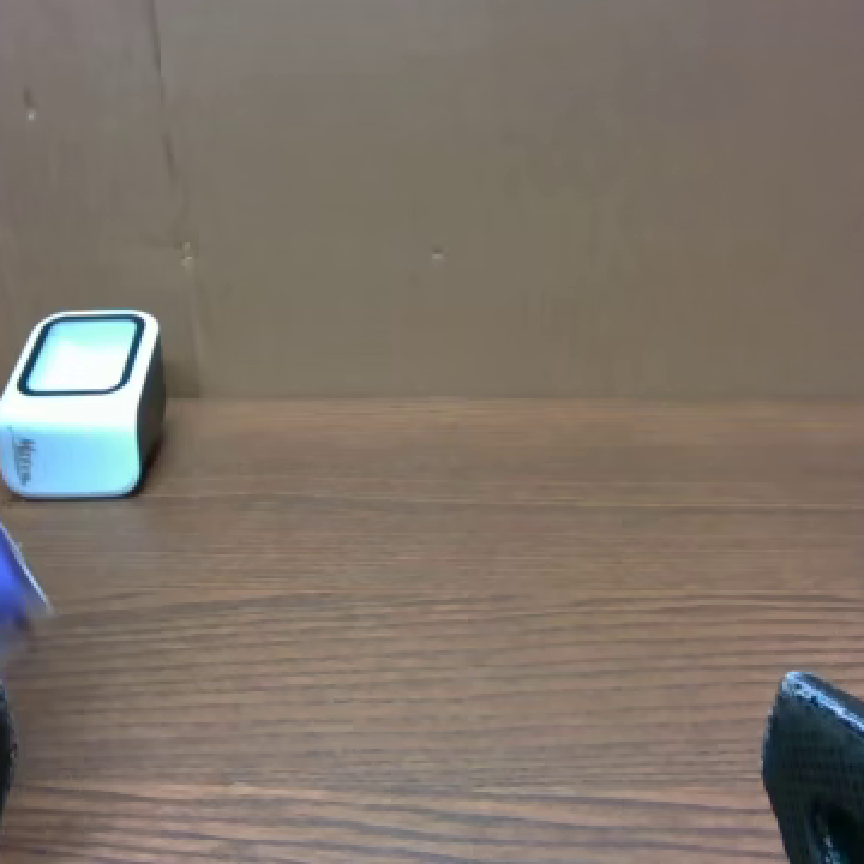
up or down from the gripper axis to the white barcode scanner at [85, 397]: down
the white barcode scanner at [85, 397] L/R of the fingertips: left
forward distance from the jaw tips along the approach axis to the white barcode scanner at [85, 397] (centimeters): 38.5
